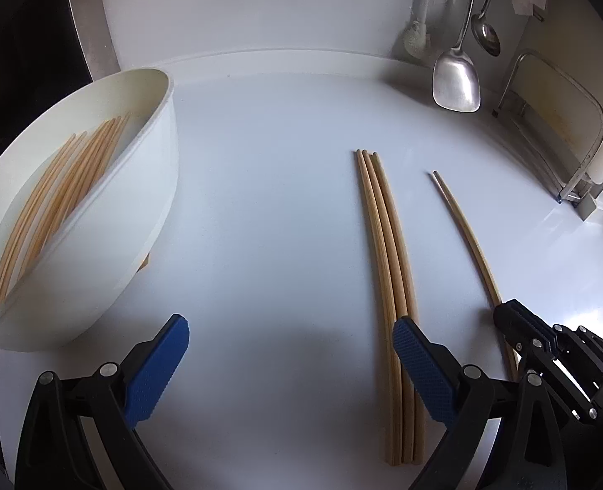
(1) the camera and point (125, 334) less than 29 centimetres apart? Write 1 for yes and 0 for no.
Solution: 1
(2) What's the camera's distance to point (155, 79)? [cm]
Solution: That's 16.7 centimetres.
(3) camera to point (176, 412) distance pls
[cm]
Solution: About 10.6 centimetres.
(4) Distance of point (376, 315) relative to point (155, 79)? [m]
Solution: It's about 0.260 metres.
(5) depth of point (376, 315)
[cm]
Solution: I'd estimate 14.3 centimetres.
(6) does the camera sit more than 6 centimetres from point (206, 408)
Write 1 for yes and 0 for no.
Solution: 1
